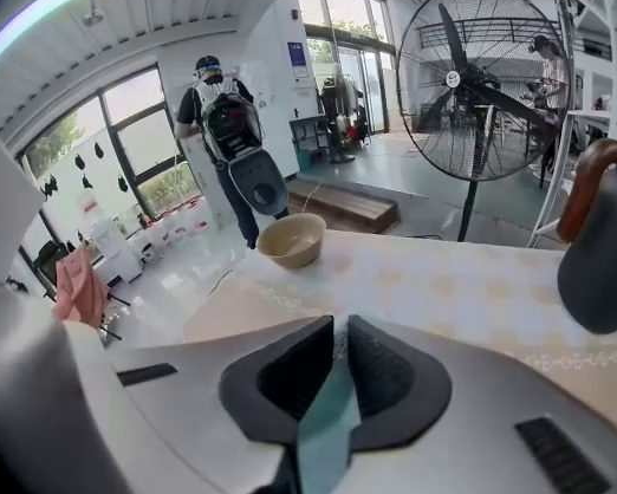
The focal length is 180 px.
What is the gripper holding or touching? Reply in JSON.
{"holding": "a flat, pale teal object"}
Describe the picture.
A gripper is over a table with a patterned cloth and a yellowish bowl, in a bright room with a large black fan, big windows and a person wearing a backpack-like device.
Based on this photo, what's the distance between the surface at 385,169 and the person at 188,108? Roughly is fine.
2007 mm
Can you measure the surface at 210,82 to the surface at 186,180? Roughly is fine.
1960 mm
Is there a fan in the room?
Yes, there is a large black fan on a stand.
